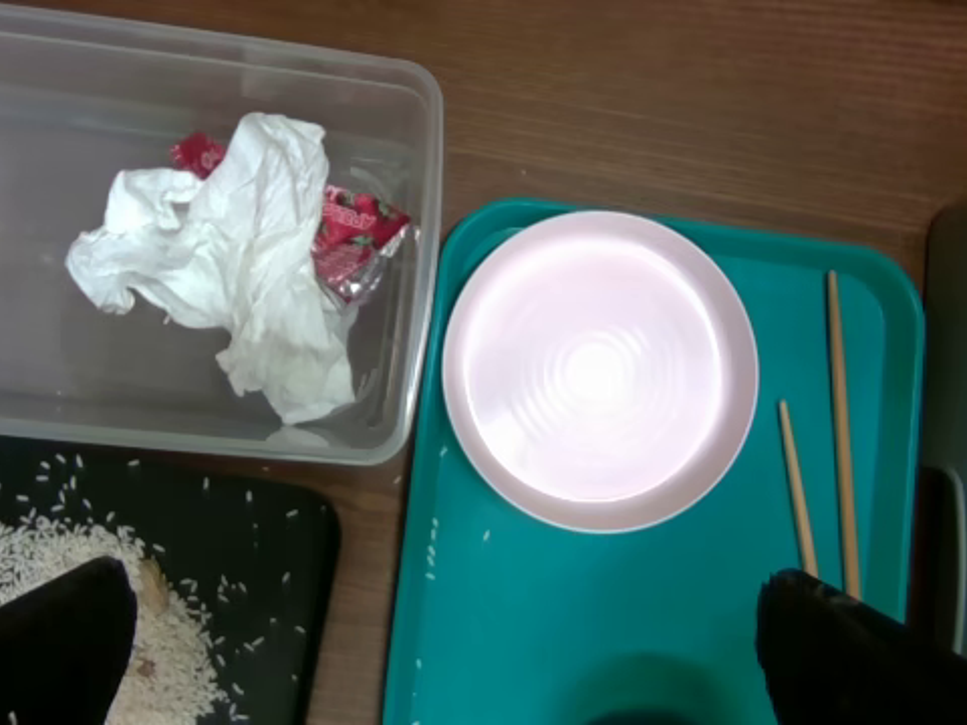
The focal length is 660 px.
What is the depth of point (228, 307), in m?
0.351
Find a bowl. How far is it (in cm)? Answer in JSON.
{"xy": [601, 371], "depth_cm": 39.6}
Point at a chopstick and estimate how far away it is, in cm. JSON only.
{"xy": [835, 295], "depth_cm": 41.3}
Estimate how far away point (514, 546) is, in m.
0.388
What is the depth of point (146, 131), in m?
0.389
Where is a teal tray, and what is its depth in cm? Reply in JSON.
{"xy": [565, 627], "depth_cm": 38.7}
